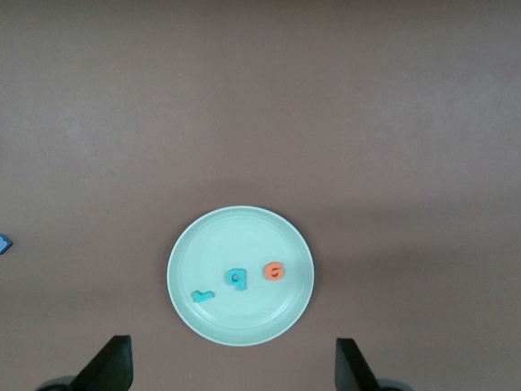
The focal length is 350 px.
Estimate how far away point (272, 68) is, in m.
0.45
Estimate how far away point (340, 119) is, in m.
0.47
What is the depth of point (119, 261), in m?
0.49
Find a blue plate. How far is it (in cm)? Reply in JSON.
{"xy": [234, 299], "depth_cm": 50.1}
